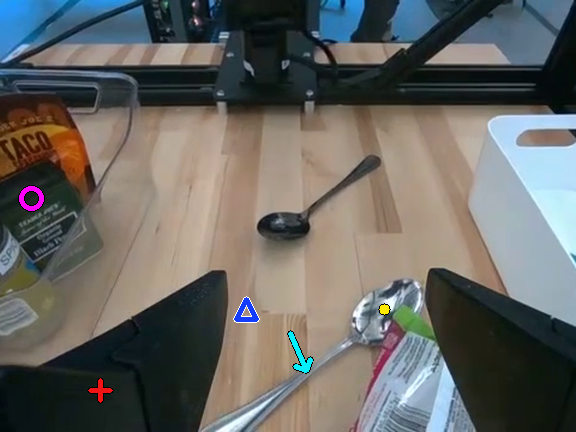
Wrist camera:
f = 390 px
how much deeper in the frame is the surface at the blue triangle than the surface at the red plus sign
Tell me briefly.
Just about 24 cm.
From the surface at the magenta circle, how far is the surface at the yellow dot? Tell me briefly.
About 25 cm, straight-line.
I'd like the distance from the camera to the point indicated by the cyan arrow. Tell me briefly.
Somewhere near 25 cm.
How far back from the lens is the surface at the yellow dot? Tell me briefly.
27 cm from the camera.
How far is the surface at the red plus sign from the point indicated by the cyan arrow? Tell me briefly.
Roughly 22 cm.
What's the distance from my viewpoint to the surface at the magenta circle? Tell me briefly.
26 cm or so.
